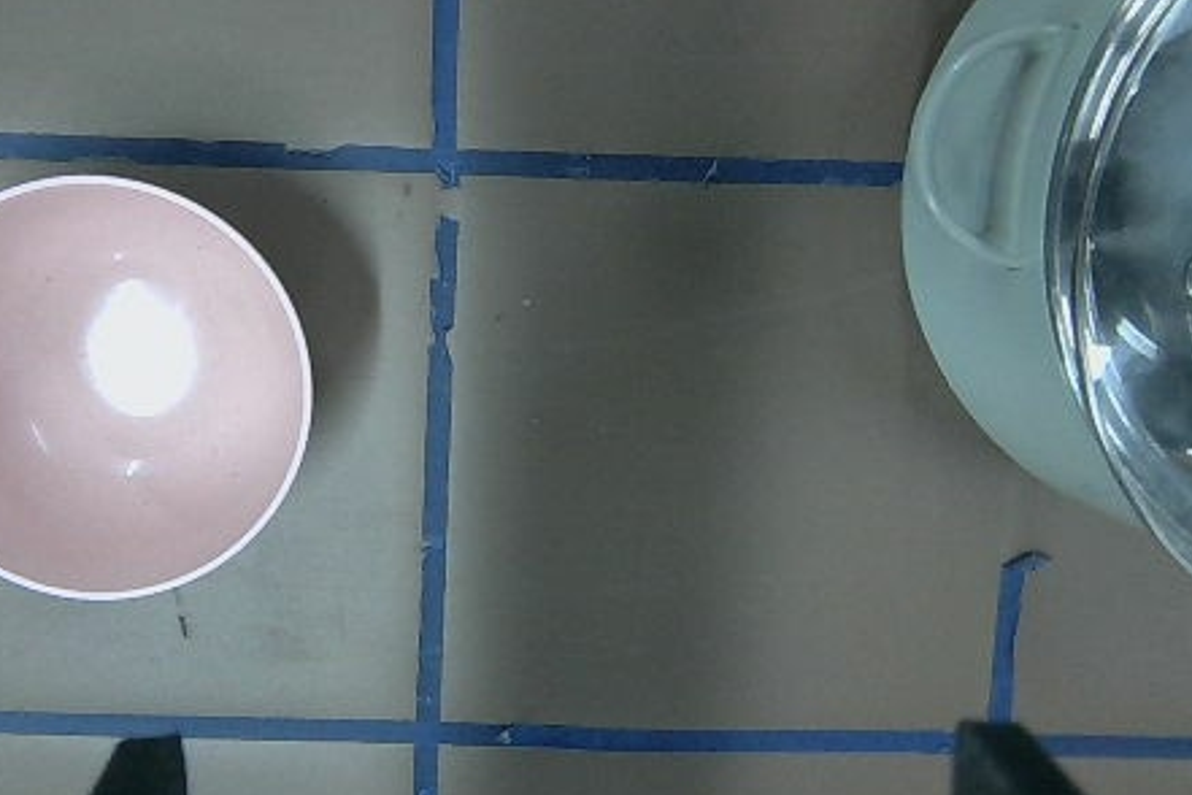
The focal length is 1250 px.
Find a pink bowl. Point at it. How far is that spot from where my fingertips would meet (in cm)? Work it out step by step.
Where the fingertips would meet: at (560, 764), depth ≈ 16.0 cm
Pink bowl: at (93, 377), depth ≈ 48.9 cm
Forward = object depth - fingertip depth = 48.9 - 16.0 = 32.9 cm
Right of the fingertips ≈ -15.8 cm
Down from the fingertips ≈ -3.2 cm
Straight-line distance = √(forward² + right² + down²) = √(32.9² + (-15.8)² + (-3.2)²) = 36.6 cm
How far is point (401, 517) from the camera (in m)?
0.506
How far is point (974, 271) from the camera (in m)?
0.406
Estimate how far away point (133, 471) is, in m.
0.492
